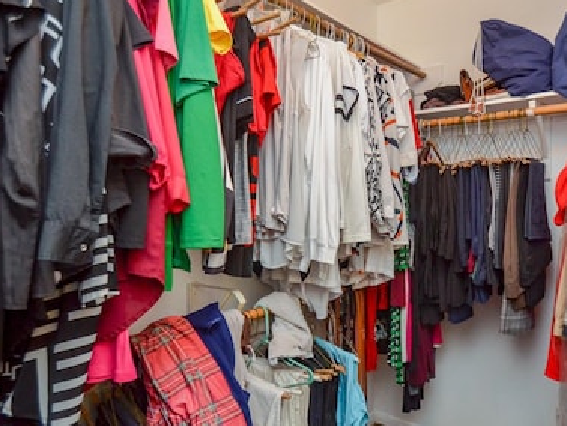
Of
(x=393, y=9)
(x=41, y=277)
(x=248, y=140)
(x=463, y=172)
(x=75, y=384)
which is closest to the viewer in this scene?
(x=41, y=277)

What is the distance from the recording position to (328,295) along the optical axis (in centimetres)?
162

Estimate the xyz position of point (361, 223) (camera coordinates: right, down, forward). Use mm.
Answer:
(273, 34, 1423)

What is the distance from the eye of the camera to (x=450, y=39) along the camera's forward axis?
7.36 ft

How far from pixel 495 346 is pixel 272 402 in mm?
1353

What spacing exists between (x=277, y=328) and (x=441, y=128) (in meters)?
1.38

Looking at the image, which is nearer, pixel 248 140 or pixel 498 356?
pixel 248 140

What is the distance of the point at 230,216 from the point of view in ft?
3.73

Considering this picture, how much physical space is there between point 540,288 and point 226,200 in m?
1.52

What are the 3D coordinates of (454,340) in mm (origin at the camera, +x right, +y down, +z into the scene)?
(965, 711, 2290)

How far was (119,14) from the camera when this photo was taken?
86 centimetres

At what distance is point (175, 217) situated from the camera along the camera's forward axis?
1023 mm

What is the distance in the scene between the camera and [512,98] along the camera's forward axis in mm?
1754

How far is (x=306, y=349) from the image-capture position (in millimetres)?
1617

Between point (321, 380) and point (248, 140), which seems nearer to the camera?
point (248, 140)

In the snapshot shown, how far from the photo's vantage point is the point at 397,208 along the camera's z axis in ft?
5.29

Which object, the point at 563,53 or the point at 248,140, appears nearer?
the point at 248,140

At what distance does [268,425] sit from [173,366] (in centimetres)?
37

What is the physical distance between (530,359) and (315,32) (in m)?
1.87

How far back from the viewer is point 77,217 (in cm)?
77

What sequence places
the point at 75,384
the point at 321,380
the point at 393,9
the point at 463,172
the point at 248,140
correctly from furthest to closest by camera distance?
1. the point at 393,9
2. the point at 463,172
3. the point at 321,380
4. the point at 248,140
5. the point at 75,384

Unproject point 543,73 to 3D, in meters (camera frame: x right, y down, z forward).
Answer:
(1.15, -0.62, 1.71)

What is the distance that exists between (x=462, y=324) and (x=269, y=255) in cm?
140
